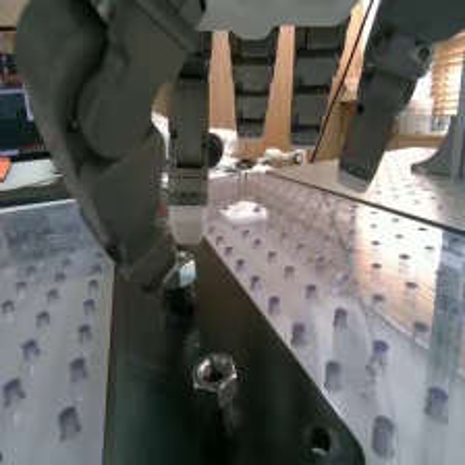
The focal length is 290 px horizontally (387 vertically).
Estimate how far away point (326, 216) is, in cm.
27.5
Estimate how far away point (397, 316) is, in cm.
13.7
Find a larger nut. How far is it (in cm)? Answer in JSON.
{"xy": [214, 376], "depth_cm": 8.9}
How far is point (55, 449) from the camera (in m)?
0.093
